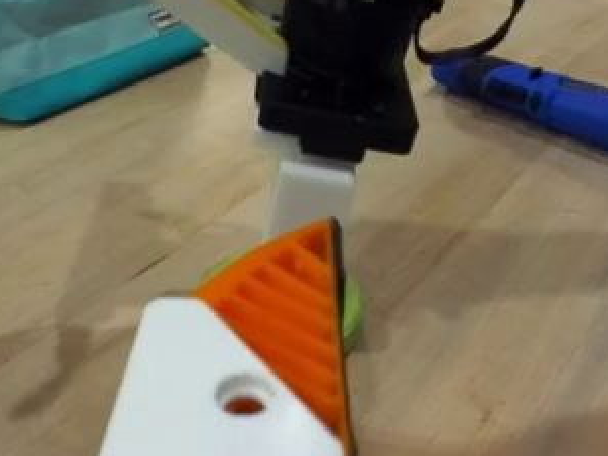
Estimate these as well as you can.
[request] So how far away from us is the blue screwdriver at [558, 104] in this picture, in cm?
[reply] Approximately 56.5 cm.
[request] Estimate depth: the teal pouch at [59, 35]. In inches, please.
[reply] Approximately 22.6 in.
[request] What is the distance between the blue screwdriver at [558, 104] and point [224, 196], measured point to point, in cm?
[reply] Approximately 26.9 cm.
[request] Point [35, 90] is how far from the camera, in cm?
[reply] Approximately 57.3 cm.
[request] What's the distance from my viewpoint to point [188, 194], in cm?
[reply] Approximately 50.7 cm.
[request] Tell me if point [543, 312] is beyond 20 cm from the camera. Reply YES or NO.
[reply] YES.
